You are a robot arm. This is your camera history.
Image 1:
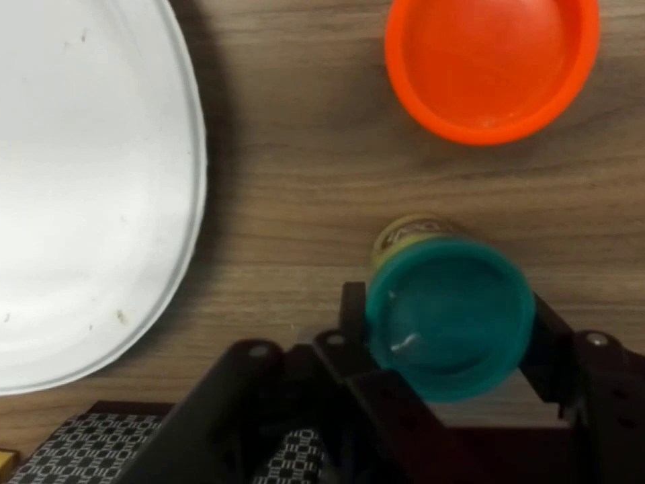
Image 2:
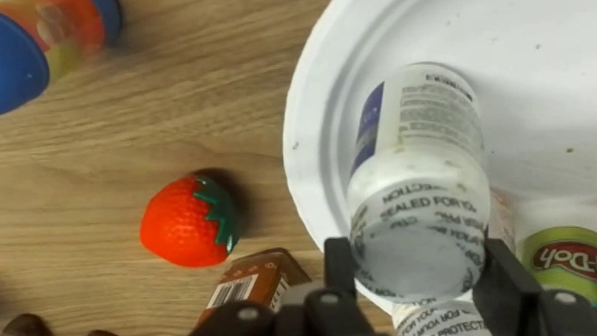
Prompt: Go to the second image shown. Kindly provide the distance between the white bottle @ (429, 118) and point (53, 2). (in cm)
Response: Around 14.4 centimeters.

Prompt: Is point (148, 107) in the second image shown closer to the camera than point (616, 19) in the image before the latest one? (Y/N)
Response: N.

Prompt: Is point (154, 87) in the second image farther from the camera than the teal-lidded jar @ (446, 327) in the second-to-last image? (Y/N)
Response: Y.

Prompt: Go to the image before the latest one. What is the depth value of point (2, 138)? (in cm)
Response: Around 20.3 centimeters.

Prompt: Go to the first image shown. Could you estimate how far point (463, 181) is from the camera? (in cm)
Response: Around 18.3 centimeters.

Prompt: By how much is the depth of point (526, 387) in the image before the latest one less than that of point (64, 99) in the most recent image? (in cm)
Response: 7.3 centimeters.

